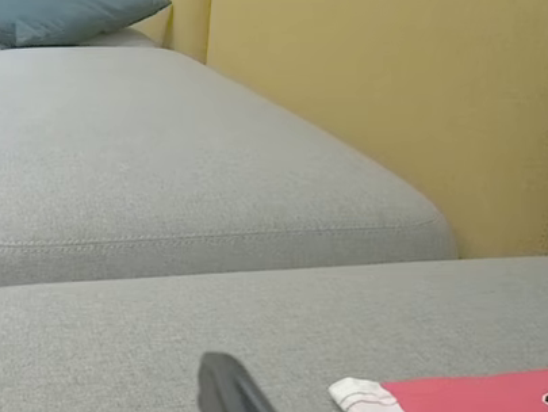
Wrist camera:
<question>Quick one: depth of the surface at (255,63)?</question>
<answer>142.3 cm</answer>
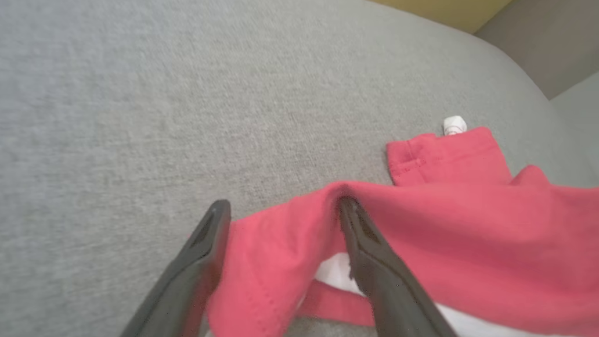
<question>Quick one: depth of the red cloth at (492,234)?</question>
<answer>10.3 cm</answer>
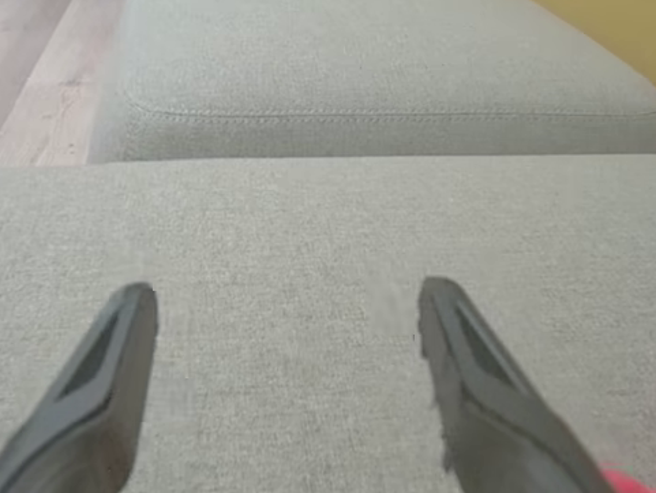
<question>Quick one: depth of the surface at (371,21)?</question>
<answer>68.5 cm</answer>
